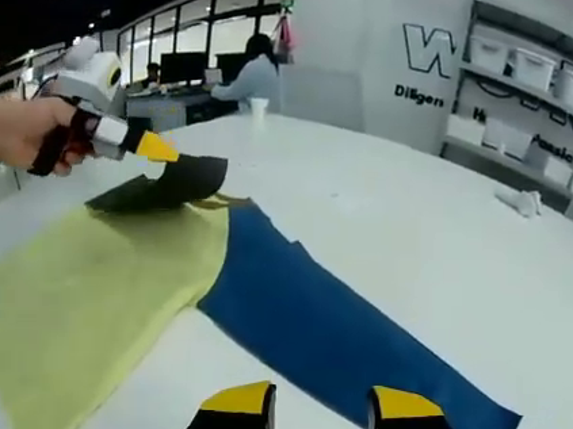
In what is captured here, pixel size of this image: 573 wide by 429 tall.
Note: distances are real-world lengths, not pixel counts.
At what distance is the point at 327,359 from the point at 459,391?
124 mm

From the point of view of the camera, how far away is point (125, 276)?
28.6 cm

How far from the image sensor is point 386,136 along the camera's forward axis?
2.527 metres

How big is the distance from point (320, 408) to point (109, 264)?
28.8 cm

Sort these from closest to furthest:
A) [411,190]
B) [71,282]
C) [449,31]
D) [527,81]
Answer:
[71,282], [411,190], [527,81], [449,31]

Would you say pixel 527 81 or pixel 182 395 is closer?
pixel 182 395

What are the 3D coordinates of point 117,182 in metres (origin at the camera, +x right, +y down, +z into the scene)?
(-0.354, -0.079, 0.525)

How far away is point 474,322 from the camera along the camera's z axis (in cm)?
24.9

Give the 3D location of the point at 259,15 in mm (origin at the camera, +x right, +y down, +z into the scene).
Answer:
(-452, -2854, 3356)

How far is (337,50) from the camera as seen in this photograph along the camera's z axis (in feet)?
7.976

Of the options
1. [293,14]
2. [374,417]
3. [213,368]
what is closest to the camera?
[374,417]

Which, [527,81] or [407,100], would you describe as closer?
[527,81]

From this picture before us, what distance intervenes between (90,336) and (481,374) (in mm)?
376

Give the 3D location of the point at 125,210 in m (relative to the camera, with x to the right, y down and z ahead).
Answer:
(-0.256, -0.015, 0.406)

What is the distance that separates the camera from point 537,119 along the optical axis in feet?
5.300

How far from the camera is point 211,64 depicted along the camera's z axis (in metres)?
4.152

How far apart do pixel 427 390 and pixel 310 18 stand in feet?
10.016

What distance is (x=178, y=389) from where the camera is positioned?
0.181m

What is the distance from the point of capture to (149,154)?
26.8cm

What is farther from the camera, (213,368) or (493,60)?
(493,60)

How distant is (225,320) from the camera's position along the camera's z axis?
0.802ft

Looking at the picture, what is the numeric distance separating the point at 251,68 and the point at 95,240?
199.7cm

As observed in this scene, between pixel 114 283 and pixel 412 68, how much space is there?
2.693 meters
